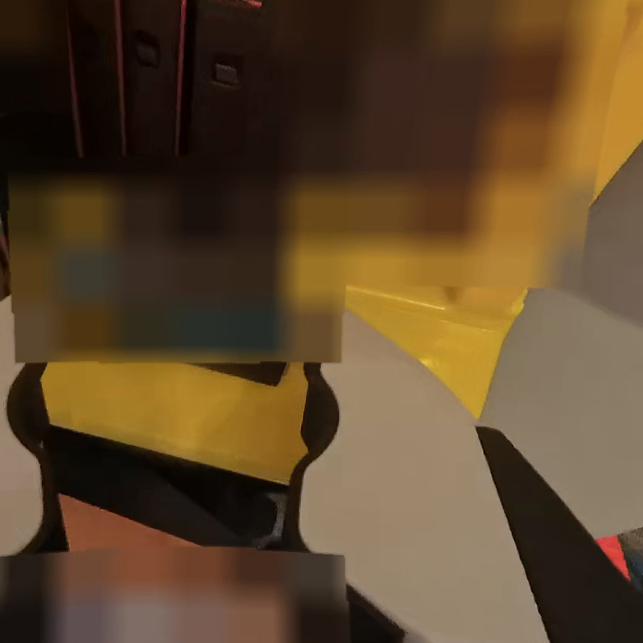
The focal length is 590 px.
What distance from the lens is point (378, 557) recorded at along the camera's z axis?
7.3 cm

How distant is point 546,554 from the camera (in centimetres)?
7.9

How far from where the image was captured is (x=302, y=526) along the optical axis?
7.4cm

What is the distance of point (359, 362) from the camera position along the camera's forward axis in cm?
10.9

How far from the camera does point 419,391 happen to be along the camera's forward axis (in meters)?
0.10

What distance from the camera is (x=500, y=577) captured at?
7.4cm

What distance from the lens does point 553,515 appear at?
8.5 centimetres

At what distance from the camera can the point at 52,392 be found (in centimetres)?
12.3
